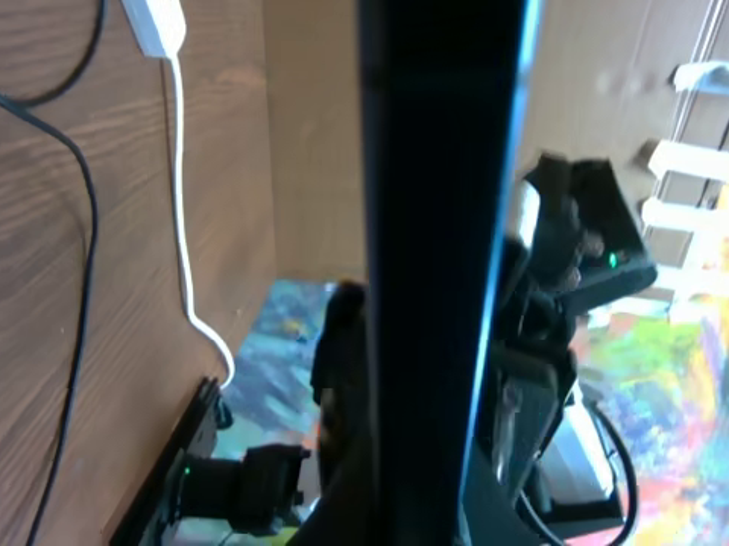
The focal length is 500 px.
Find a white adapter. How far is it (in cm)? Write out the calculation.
Pixel: (152, 29)
Endpoints: (134, 29), (186, 29)
Size in the image = 186 - 134 = 52 px
Physical size ≈ 5.0 cm
Depth = focal length · physical size / size in the image = 500 · 5.0 / 52 = 48.1 cm
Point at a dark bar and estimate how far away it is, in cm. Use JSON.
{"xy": [445, 47], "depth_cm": 3.8}
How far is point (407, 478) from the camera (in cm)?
6.2
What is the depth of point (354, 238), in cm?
100.6
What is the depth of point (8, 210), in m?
0.314
